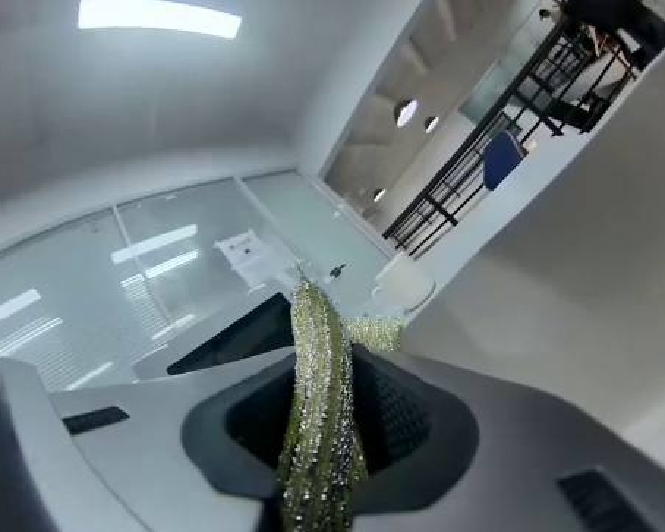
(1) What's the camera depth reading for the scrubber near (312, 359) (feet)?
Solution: The camera sees the scrubber near (312, 359) at a depth of 0.3 feet.
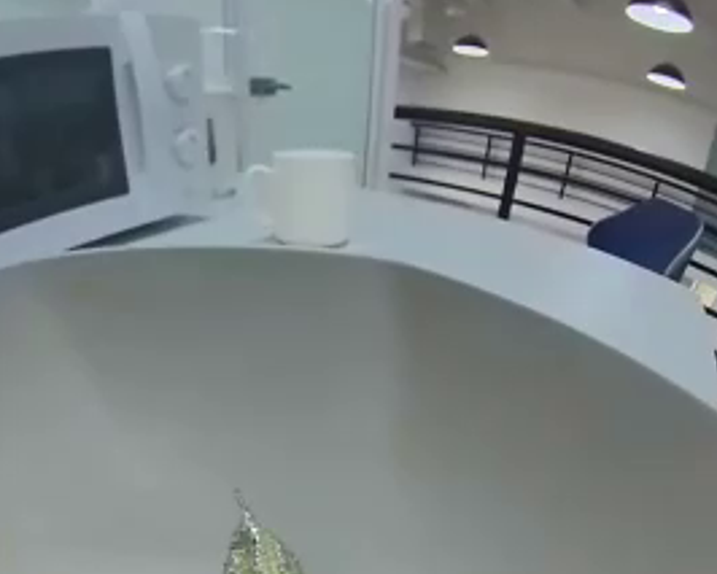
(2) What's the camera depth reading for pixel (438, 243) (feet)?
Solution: The camera sees pixel (438, 243) at a depth of 1.7 feet.
